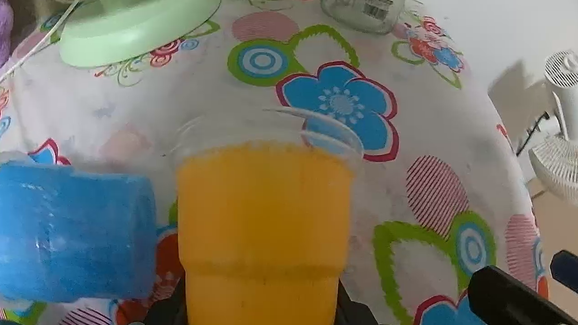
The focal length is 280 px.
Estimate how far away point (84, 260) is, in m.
0.083
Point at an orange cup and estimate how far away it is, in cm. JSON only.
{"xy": [260, 250], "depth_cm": 7.6}
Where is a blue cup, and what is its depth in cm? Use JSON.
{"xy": [61, 232], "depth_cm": 8.2}
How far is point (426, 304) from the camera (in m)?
0.125
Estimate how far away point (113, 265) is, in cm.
8.7
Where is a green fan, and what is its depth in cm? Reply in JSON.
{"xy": [133, 15], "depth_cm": 18.8}
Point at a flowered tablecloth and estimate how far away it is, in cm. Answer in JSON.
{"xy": [414, 160], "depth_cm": 15.9}
